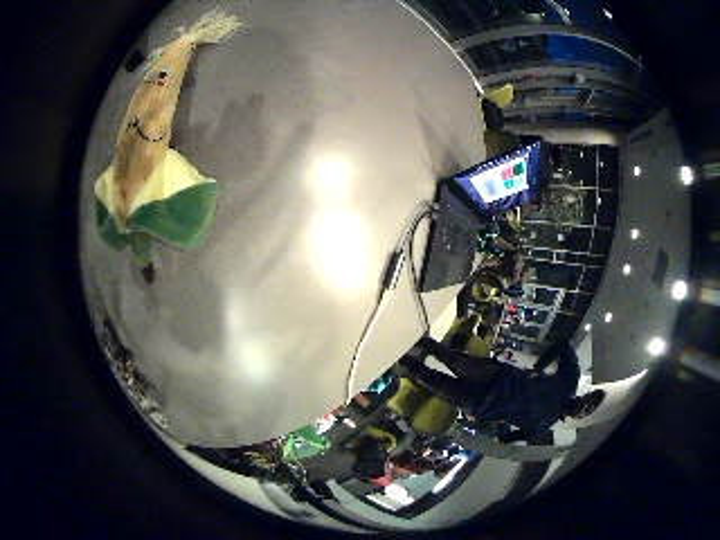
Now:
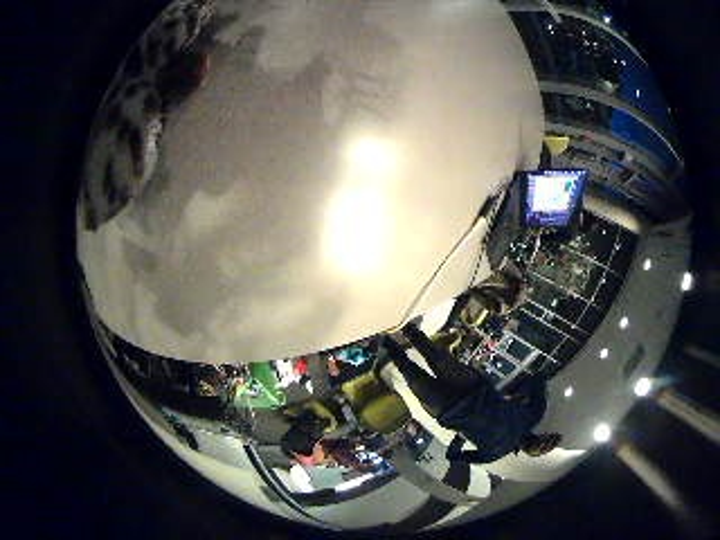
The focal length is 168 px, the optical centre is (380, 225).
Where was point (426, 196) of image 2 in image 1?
[271, 342]
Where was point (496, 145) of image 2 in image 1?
[370, 191]
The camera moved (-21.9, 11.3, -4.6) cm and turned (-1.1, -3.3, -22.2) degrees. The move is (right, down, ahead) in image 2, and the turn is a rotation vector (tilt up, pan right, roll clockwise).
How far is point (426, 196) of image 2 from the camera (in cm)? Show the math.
Same point in image 1: (271, 342)
Lens distortion: too large to triangulate
Depth ≈ 20.5 cm
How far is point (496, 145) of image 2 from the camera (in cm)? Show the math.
Same point in image 1: (370, 191)
Lens distortion: too large to triangulate
Depth ≈ 28.4 cm
